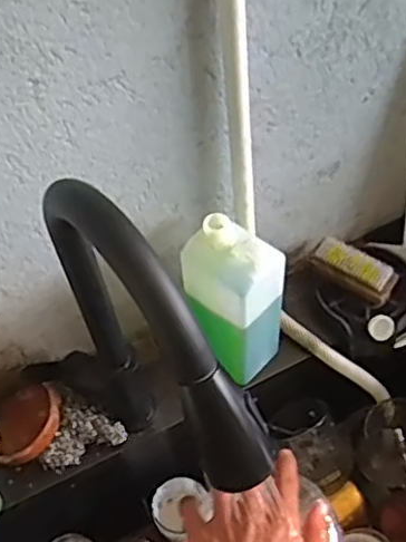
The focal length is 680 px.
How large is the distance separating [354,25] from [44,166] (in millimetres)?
322

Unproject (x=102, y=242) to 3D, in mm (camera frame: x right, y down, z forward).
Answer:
(-58, -15, 406)

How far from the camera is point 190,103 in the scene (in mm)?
640

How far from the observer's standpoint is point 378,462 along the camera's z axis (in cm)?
82.4

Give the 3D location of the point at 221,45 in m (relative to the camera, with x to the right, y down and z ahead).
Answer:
(0.018, -0.188, 0.600)

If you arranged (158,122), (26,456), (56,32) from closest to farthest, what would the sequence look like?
(56,32), (158,122), (26,456)

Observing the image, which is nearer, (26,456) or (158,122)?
(158,122)

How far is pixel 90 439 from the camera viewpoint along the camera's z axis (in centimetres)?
73.3

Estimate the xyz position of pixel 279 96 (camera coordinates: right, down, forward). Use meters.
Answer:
(0.077, -0.168, 0.687)

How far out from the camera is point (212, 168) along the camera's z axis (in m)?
0.712

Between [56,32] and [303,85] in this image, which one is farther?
[303,85]

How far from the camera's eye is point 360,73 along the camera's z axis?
718 millimetres

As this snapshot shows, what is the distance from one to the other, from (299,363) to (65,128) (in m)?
0.396

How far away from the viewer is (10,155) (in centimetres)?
58.3

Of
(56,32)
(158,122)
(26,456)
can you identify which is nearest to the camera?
(56,32)

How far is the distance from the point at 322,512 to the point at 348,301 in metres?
0.340

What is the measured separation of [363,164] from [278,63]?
22.3 centimetres

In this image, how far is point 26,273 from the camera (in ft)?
2.239

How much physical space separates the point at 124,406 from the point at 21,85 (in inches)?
13.64

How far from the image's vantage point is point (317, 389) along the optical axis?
2.768 feet

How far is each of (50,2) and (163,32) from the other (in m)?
0.098

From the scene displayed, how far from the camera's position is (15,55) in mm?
527
